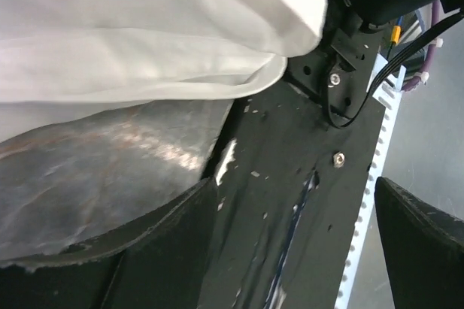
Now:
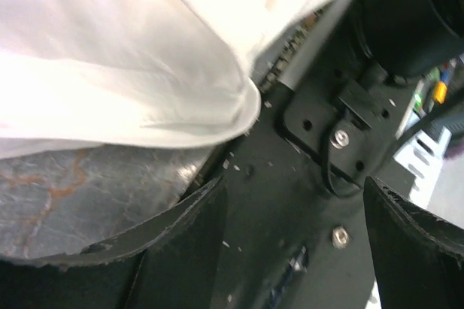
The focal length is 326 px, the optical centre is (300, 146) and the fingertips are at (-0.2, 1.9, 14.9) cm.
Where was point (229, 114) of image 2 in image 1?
[254, 68]
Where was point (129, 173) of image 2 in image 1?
[173, 123]
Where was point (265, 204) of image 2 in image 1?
[280, 139]
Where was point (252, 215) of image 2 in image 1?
[272, 149]
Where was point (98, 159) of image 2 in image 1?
[146, 113]
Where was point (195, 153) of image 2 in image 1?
[222, 102]
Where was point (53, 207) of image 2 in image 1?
[117, 159]
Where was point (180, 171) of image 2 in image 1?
[212, 117]
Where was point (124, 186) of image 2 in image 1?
[170, 135]
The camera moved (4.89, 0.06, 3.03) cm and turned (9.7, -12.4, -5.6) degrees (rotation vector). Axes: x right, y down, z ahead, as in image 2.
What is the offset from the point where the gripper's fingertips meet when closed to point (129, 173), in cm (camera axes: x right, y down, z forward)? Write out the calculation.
In image 1: (173, 123)
Lens distortion: small
With the camera's turn undone = (173, 123) rotated by (-9.7, 12.4, 5.6) degrees = (249, 170)
Shift in x = 249 − 129 = 120 px
Pixels from centre = 249 − 300 = -51 px
Depth = (focal length × move right − pixels from centre × move ahead) / shift = (326 × 4.89 − (-51) × 3.03) / 120 = (1594.14 − (-154.53)) / 120 = 1748.67 / 120 = 14.6 cm
Right of the camera = (x − centre x) × depth / focal length = (129 − 300) × 14.6 / 326 = -7.7 cm
Down from the camera = (y − centre y) × depth / focal length = (173 − 146) × 14.6 / 326 = 1.2 cm
From the fingertips = (right, down, depth) − fingertips = (-7.7, 1.2, 14.6) − (-0.2, 1.9, 14.9) = (-7.5, -0.7, -0.3) cm
Is that point where the fingertips would close? no
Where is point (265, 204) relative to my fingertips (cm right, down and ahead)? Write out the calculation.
In image 1: (280, 139)
Lens distortion: small
With the camera's turn undone = (280, 139) rotated by (-9.7, 12.4, 5.6) degrees = (349, 196)
Shift in x = 349 − 265 = 84 px
Pixels from centre = 349 − 300 = 49 px
Depth = (focal length × move right − pixels from centre × move ahead) / shift = (326 × 4.89 − 49 × 3.03) / 84 = (1594.14 − 148.47) / 84 = 1445.67 / 84 = 17.2 cm
Right of the camera = (x − centre x) × depth / focal length = (265 − 300) × 17.2 / 326 = -1.8 cm
Down from the camera = (y − centre y) × depth / focal length = (204 − 146) × 17.2 / 326 = 3.1 cm
From the fingertips = (right, down, depth) − fingertips = (-1.8, 3.1, 17.2) − (-0.2, 1.9, 14.9) = (-1.6, 1.2, 2.3) cm
Is that point where the fingertips would close? no
